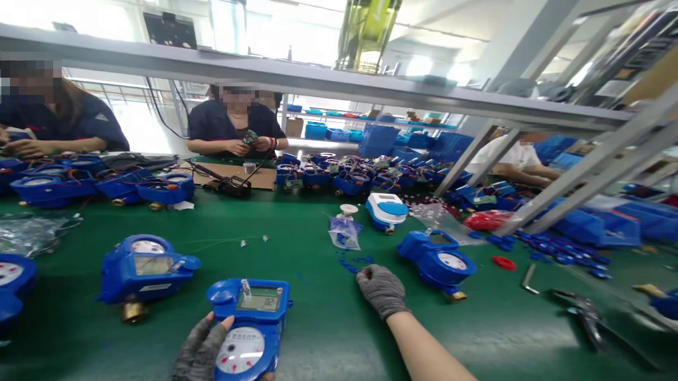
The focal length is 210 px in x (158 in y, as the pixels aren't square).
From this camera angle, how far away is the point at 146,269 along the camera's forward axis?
0.276 meters

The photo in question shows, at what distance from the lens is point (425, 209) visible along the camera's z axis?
0.895m

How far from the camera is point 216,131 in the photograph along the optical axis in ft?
3.448

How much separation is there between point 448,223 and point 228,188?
86.9 centimetres

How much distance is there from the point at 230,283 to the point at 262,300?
58 mm

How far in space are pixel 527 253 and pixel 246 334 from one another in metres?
0.902

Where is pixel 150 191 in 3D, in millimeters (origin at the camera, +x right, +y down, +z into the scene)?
(-549, 1, 519)

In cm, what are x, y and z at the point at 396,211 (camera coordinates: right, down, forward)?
(16.6, 8.5, 64.2)

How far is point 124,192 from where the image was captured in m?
0.512

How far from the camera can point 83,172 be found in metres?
0.518

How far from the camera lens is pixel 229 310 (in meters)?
0.237

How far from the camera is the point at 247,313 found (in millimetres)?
237

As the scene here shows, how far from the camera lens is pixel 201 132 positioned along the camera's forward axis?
102.1 cm

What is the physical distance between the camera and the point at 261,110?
42.11 inches

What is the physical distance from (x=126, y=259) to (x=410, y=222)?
0.743 metres

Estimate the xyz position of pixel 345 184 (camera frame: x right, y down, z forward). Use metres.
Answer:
(0.019, -0.029, 0.832)
